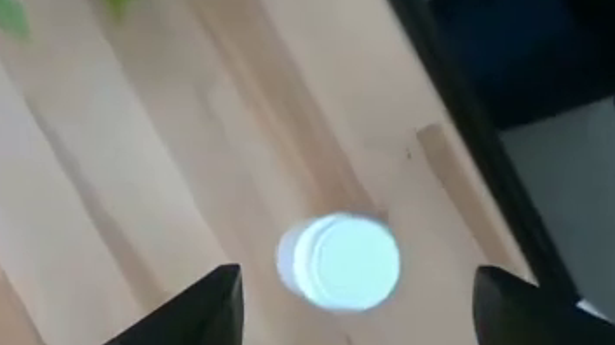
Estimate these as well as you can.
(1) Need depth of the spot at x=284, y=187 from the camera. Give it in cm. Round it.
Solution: Looks like 30 cm.
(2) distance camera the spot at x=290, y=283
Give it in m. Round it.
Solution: 0.27 m or so.
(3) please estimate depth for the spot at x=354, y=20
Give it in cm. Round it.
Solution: It's about 32 cm away.
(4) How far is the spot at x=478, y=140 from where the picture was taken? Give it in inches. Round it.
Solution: I'd estimate 13 in.
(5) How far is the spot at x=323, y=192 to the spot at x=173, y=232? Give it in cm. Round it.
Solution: ~8 cm
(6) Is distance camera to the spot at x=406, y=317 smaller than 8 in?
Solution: no
